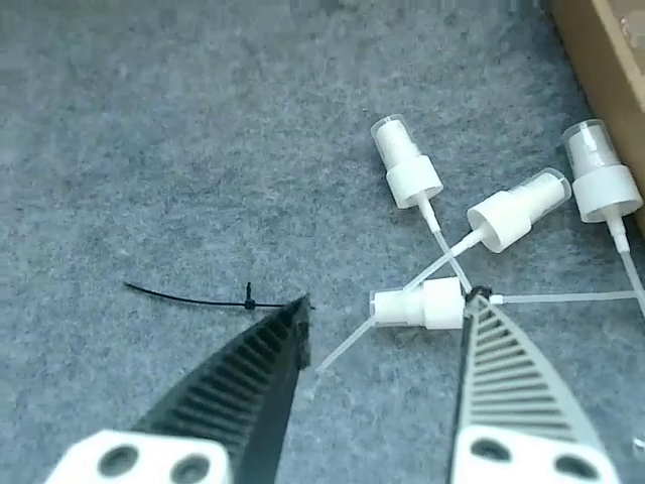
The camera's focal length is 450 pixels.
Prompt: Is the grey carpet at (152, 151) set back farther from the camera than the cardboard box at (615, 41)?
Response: yes

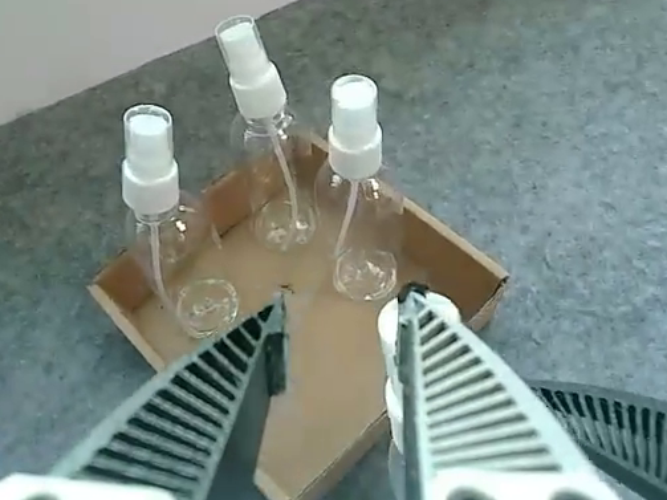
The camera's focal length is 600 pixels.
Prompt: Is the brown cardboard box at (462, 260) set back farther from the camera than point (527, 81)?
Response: no

